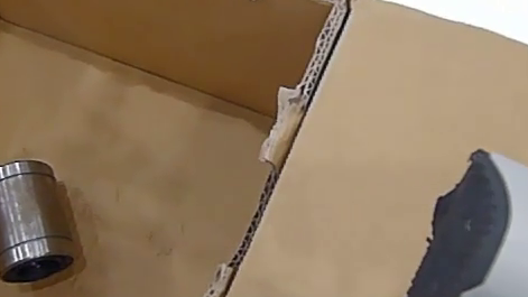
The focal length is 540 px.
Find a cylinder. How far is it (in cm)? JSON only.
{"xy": [31, 241], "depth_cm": 33.8}
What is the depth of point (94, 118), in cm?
41.9
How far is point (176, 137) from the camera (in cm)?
40.4
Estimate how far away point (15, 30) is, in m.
0.456
